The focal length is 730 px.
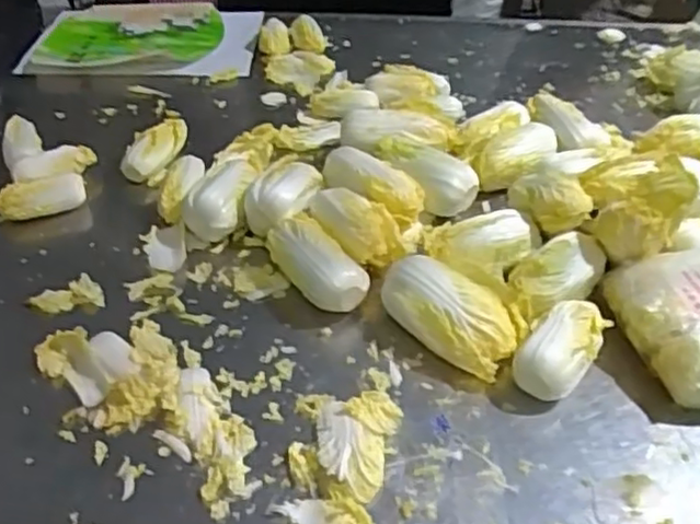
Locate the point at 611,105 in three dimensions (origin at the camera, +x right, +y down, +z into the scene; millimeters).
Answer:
(438, -263, 1254)

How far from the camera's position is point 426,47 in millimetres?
1392

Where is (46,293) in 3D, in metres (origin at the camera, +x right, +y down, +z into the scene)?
(-0.348, 0.036, 0.823)

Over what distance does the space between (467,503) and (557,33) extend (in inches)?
42.31

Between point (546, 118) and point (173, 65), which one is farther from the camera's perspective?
point (173, 65)

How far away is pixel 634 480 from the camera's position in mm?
677

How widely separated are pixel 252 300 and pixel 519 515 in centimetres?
37.1

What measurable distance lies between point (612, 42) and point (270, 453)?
1.100m

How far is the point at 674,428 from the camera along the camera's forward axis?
0.730 meters

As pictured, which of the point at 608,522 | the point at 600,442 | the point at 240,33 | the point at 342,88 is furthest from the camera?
the point at 240,33

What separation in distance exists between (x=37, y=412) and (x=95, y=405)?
56 mm

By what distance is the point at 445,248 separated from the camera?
842 mm

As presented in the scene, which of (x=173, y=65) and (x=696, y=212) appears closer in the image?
(x=696, y=212)

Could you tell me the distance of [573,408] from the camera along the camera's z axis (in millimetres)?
751

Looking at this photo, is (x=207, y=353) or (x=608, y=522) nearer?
(x=608, y=522)

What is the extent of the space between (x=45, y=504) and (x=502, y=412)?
17.23 inches

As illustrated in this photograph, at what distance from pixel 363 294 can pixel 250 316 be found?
5.09 inches

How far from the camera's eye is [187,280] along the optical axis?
2.827ft

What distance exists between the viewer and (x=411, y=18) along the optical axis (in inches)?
59.18

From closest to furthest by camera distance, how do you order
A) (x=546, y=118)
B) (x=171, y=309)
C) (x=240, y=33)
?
(x=171, y=309)
(x=546, y=118)
(x=240, y=33)

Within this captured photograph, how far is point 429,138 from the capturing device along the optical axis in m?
1.049

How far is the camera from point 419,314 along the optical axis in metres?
0.782

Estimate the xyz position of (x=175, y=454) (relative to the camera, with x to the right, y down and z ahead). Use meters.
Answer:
(-0.164, 0.181, 0.680)
